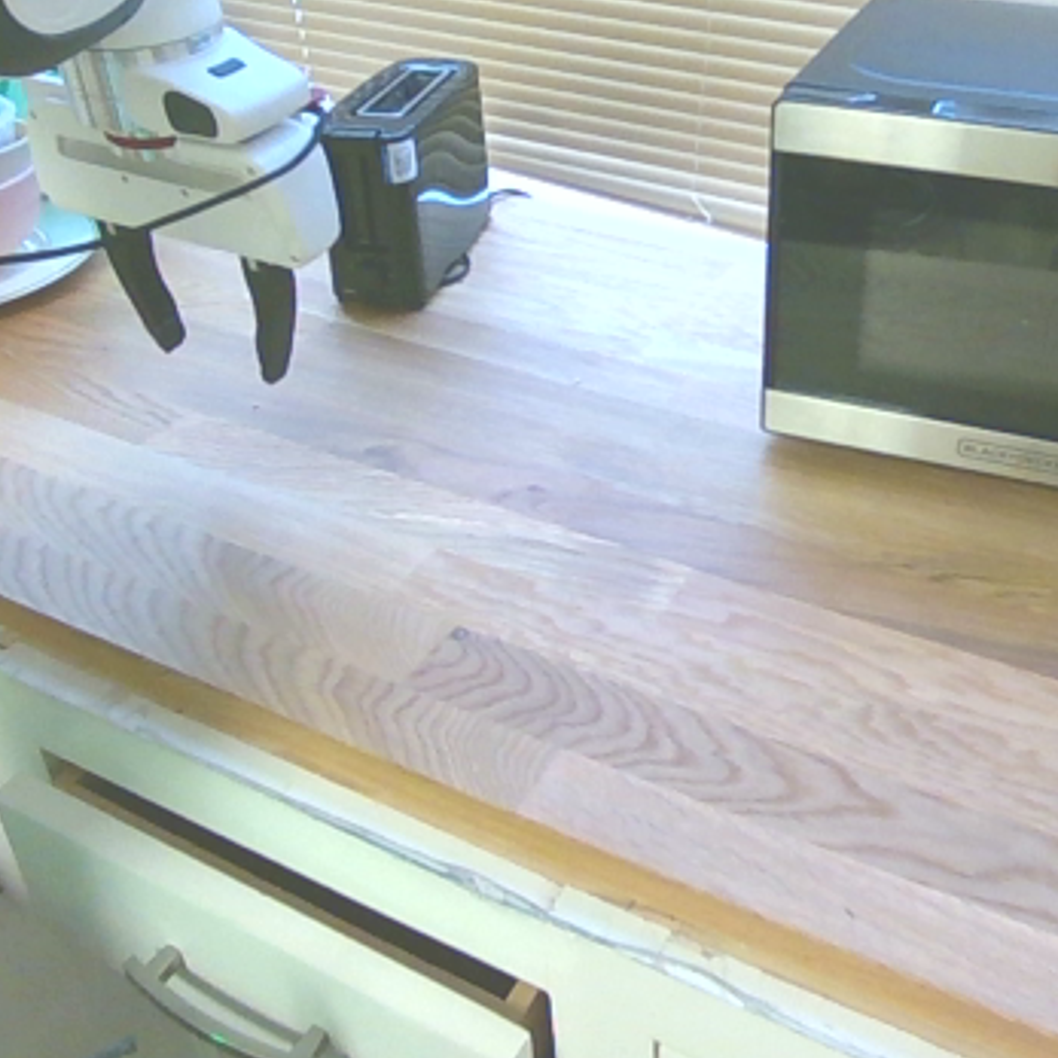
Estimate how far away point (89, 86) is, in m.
0.626
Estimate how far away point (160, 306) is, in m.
0.760
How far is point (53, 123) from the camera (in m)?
0.693
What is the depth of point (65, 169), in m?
0.709
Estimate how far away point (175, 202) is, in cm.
68.4
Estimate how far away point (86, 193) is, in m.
0.712
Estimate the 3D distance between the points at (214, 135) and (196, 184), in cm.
5.9
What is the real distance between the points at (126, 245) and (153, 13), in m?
0.177
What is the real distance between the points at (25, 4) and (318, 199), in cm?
17.5
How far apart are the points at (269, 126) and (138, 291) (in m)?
0.188
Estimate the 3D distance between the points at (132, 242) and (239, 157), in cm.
14.5
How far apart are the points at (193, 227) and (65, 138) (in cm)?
9.6
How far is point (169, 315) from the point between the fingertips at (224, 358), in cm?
4.5
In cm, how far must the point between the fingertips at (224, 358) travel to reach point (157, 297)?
5.5
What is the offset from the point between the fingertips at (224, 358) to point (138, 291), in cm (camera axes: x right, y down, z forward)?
-4.6, -4.2, -1.7
